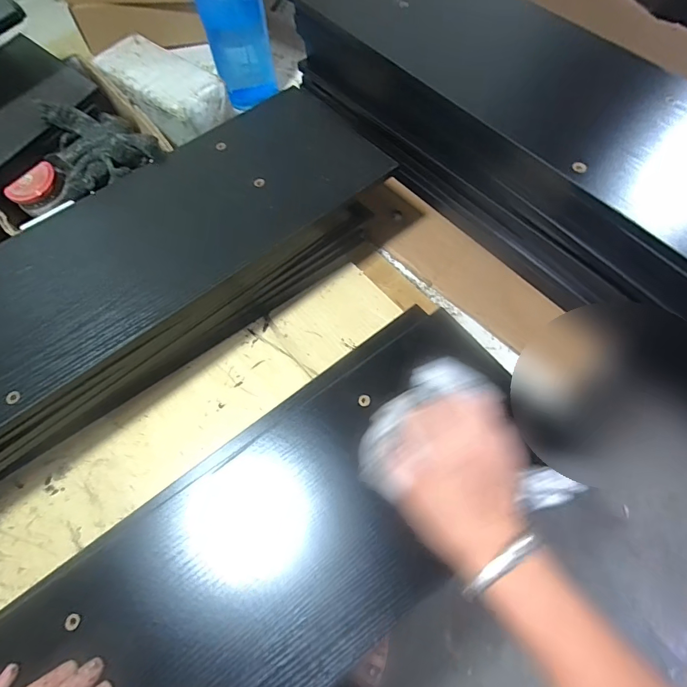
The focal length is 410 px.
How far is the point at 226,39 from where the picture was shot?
66.9 centimetres

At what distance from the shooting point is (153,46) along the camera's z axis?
65.6 cm

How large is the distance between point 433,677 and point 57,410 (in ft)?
3.691

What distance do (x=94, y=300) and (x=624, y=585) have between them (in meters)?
1.479

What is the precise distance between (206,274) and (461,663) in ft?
3.801

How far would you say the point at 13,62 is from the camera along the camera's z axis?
1.946 feet

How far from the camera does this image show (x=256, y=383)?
509 mm

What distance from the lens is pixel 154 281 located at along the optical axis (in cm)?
43.5

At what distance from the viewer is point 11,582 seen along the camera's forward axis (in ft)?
1.401

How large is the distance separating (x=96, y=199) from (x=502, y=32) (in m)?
0.569

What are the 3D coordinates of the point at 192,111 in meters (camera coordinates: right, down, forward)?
(-0.222, -0.342, 0.603)

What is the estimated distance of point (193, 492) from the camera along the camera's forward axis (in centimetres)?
40.7

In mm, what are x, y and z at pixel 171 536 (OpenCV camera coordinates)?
(-166, 186, 395)

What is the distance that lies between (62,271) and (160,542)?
304 mm

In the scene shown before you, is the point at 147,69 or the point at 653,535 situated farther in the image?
the point at 653,535

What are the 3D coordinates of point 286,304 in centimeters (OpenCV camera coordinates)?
(-7.7, -5.3, 55.8)

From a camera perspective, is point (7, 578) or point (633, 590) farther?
point (633, 590)

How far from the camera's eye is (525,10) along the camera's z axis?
531 mm

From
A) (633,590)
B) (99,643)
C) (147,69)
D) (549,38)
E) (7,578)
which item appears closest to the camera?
(99,643)

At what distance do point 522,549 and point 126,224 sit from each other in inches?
19.90

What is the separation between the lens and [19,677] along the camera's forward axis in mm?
345

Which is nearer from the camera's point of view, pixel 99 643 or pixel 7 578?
pixel 99 643

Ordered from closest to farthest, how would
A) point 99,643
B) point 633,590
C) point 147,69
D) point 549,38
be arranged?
point 99,643
point 549,38
point 147,69
point 633,590
